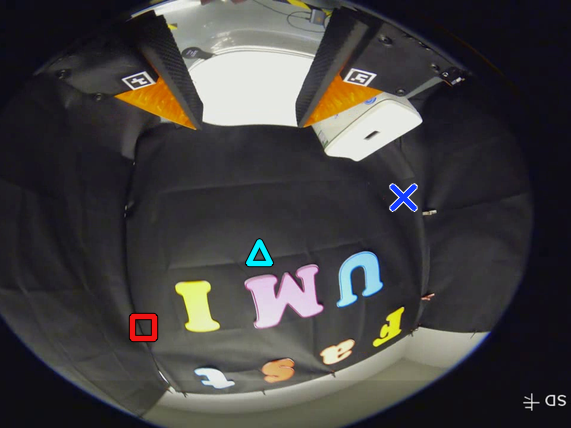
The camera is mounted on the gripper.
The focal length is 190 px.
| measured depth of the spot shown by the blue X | 123 centimeters |
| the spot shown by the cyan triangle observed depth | 88 centimeters |
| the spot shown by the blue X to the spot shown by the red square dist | 191 centimeters |
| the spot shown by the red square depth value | 61 centimeters |
